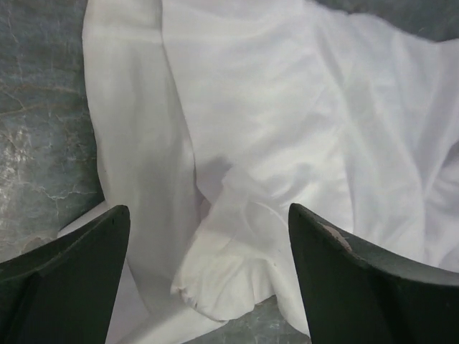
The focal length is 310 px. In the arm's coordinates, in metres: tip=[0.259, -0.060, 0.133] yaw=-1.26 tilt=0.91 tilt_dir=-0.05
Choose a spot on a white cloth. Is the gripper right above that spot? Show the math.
White cloth: pixel (276, 143)
Where the gripper would land: (148, 188)
Error right in the image ~ 0.129 m
Error up in the image ~ 0.038 m
Image right, in the arm's axes = (cos(yaw), sin(yaw)) = (cos(-1.26), sin(-1.26)) = (0.306, -0.952)
Image up, in the arm's axes = (-sin(yaw), cos(yaw)) = (0.952, 0.306)
Move = error right * image right + error up * image up = 0.129 * (0.306, -0.952) + 0.038 * (0.952, 0.306) = (0.076, -0.111) m
Goal = tip + move = (0.259, -0.060) + (0.076, -0.111) = (0.335, -0.171) m
Length of the move = sqrt(0.076**2 + (-0.111)**2) = 0.135 m
Lined up (within 0.02 m)? 0.135 >= 0.02, so no
